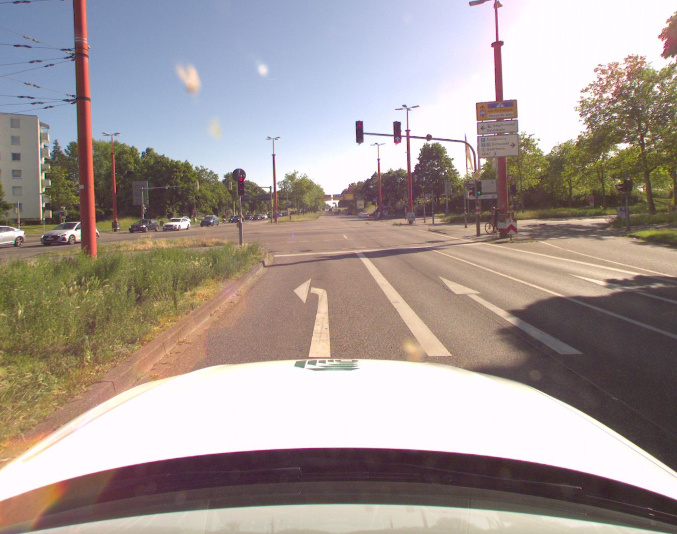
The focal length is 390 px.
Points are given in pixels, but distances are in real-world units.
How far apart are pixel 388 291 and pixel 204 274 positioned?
11.3 ft

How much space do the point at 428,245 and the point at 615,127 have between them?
89.8ft

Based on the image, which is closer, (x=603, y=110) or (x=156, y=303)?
(x=156, y=303)

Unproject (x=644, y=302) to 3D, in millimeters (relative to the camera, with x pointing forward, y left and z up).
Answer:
(6640, -4899, -520)

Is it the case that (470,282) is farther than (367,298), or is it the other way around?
(470,282)

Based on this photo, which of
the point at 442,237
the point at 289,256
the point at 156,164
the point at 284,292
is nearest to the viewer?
the point at 284,292

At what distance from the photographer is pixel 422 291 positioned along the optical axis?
301 inches

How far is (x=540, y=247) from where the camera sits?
15698 mm

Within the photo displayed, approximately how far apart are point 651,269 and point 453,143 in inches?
476

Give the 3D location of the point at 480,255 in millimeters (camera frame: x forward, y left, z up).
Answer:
(13244, -4672, 435)

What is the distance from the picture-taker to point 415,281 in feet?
28.2

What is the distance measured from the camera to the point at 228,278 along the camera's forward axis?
794cm

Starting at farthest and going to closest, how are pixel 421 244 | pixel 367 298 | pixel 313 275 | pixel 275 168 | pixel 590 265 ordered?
pixel 275 168
pixel 421 244
pixel 590 265
pixel 313 275
pixel 367 298

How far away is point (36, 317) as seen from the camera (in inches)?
186

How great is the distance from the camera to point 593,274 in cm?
932

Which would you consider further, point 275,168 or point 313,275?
point 275,168

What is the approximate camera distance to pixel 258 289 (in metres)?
7.85

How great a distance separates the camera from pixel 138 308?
553 cm

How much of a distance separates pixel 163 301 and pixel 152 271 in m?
0.89

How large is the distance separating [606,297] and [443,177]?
6926cm

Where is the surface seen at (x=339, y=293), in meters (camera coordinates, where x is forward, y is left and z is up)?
(7.47, -0.01, -0.46)

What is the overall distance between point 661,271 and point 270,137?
52.3 metres

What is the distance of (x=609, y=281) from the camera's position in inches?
330
